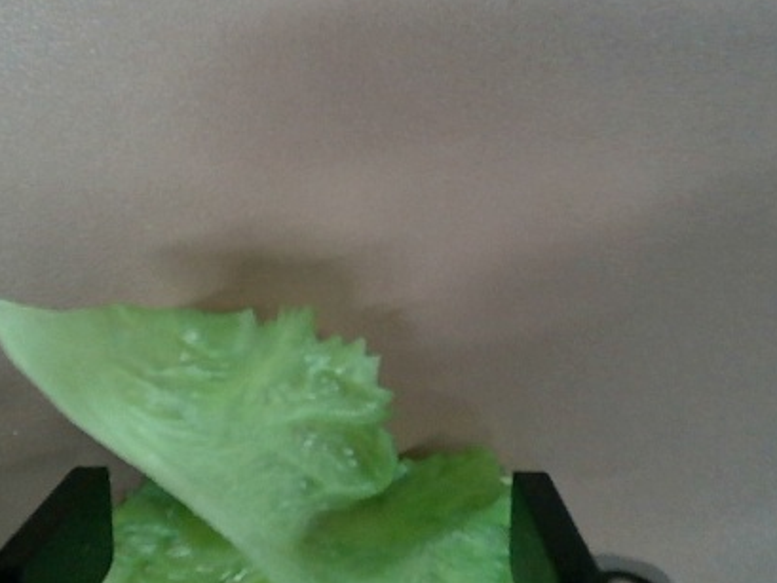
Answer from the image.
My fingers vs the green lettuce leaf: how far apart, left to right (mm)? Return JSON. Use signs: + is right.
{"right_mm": -4}
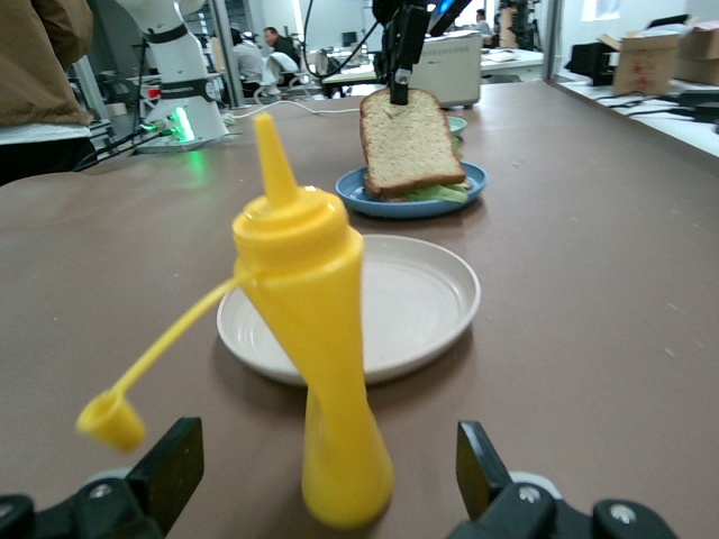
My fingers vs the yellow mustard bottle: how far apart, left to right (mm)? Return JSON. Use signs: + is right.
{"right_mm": -6}
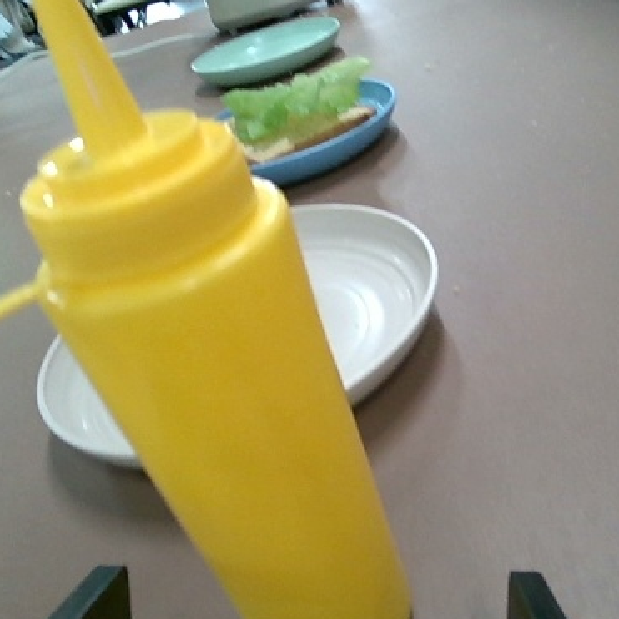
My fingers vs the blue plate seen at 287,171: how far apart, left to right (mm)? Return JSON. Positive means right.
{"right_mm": -45}
